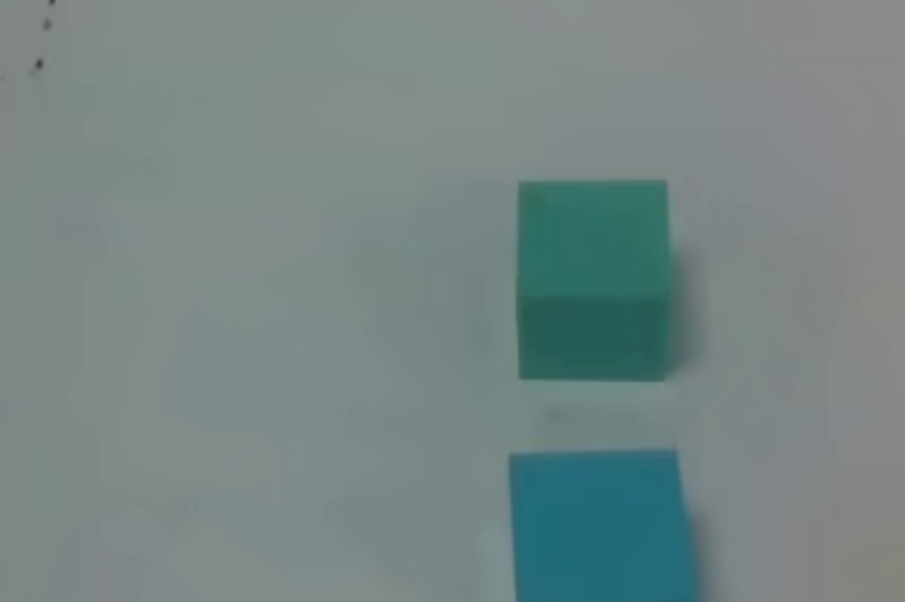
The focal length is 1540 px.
For my lab report, what is the width of the loose teal-green cube at [597, 279]? (Unit: m) Answer in JSON. -> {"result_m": 0.041}
distance from camera to the loose sky-blue cube at [602, 562]? (Unit: m) Answer in JSON. -> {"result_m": 0.352}
Tell me the distance between the camera and the loose teal-green cube at [597, 279]. (Unit: m) Answer in JSON. -> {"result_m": 0.404}
